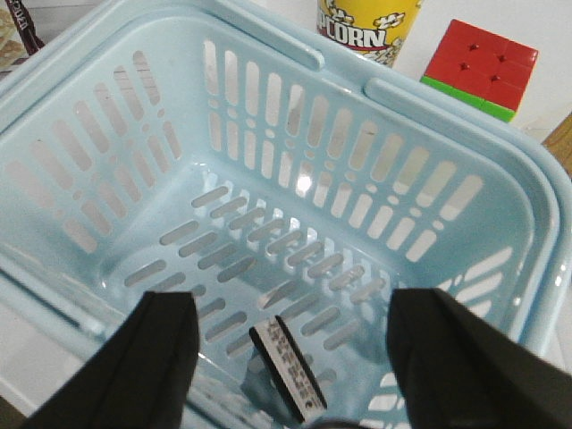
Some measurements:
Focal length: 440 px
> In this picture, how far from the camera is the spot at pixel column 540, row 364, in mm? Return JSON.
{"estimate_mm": 79}
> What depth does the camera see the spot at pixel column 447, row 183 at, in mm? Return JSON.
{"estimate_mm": 297}
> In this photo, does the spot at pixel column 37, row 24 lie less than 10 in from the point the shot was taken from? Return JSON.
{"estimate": false}
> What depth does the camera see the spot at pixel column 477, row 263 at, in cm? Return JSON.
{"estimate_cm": 29.4}
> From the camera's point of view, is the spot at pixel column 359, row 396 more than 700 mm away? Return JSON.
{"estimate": false}
